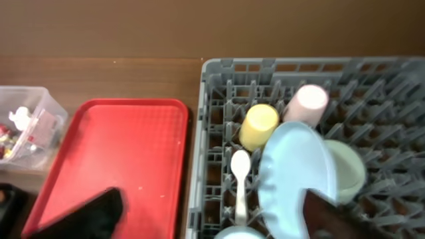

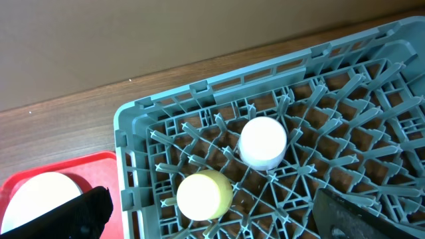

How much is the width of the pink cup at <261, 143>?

6.0cm

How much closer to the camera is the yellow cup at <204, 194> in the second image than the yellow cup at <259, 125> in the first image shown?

11.0cm

